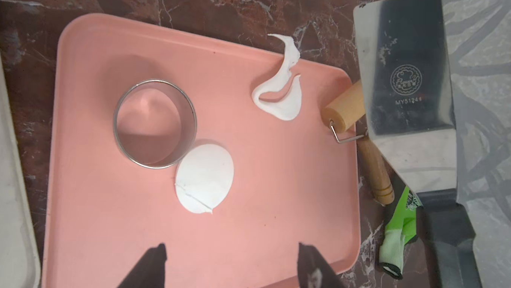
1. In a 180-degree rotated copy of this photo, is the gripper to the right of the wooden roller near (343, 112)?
Yes
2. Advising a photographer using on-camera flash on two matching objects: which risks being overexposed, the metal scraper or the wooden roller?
The metal scraper
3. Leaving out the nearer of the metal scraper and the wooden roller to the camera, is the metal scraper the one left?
No
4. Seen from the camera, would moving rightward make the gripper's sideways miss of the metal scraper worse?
No
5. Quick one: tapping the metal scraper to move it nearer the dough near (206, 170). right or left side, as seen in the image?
Right
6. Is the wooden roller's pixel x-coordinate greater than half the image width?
Yes
